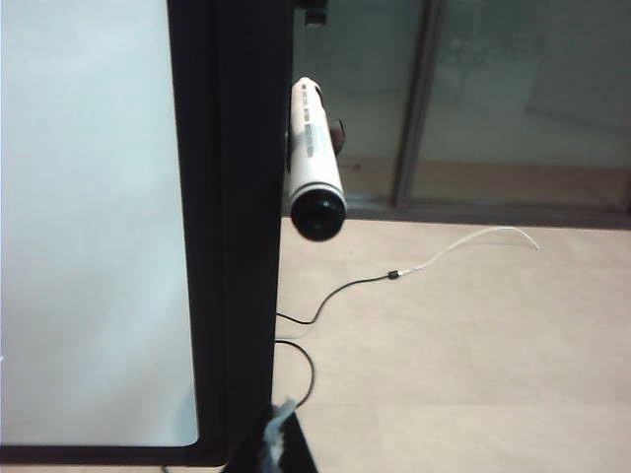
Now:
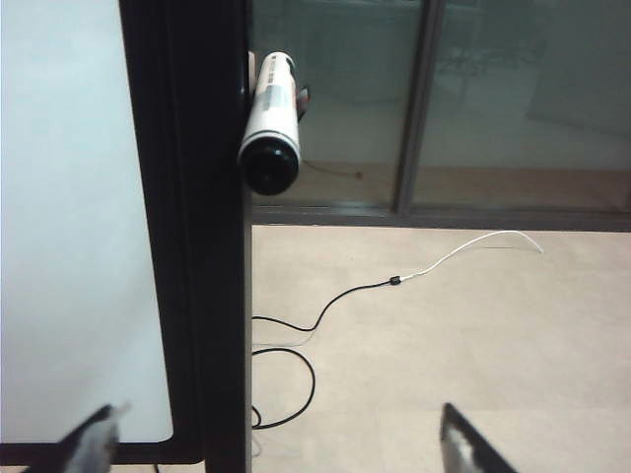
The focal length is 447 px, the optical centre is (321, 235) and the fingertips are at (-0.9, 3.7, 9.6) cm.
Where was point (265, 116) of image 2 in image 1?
[311, 164]
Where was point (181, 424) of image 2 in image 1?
[207, 429]
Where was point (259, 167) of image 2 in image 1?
[310, 217]
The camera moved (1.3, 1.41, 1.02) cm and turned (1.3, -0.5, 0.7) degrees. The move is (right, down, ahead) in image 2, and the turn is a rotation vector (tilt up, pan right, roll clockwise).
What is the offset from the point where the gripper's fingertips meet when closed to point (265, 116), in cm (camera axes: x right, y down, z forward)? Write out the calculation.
In image 1: (311, 164)
Lens distortion: small
With the camera's turn undone = (311, 164) rotated by (-1.3, 0.5, -0.7) degrees = (314, 174)
Disparity in y = 174 - 116 = 58 px
Pixels from centre = 174 - 235 = -61 px
Depth = (focal length * move down - pixels from centre * move ahead) / disparity = (447 * 1.41 - (-61) * 1.02) / 58 = (630.27 - (-62.22)) / 58 = 692.49 / 58 = 11.9 cm
Right of the camera = (x - centre x) * depth / focal length = (265 - 321) * 11.9 / 447 = -1.5 cm
Down from the camera = (y - centre y) * depth / focal length = (116 - 235) * 11.9 / 447 = -3.2 cm
Offset = (right, down, depth) - fingertips = (-1.5, -3.2, 11.9) - (-0.9, 3.7, 9.6) = (-0.6, -6.9, 2.3) cm
Would the fingertips close on that exact spot? no
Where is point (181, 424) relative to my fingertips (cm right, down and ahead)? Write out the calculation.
In image 1: (207, 429)
Lens distortion: small
With the camera's turn undone = (207, 429) rotated by (-1.3, 0.5, -0.7) degrees = (212, 442)
Disparity in x = 212 - 181 = 31 px
Pixels from centre = 212 - 321 = -109 px
Depth = (focal length * move right - pixels from centre * move ahead) / disparity = (447 * 1.3 - (-109) * 1.02) / 31 = (581.1 - (-111.18)) / 31 = 692.28 / 31 = 22.3 cm
Right of the camera = (x - centre x) * depth / focal length = (181 - 321) * 22.3 / 447 = -7.0 cm
Down from the camera = (y - centre y) * depth / focal length = (424 - 235) * 22.3 / 447 = 9.4 cm
Offset = (right, down, depth) - fingertips = (-7.0, 9.4, 22.3) - (-0.9, 3.7, 9.6) = (-6.1, 5.7, 12.7) cm
Would the fingertips close on that exact spot? no
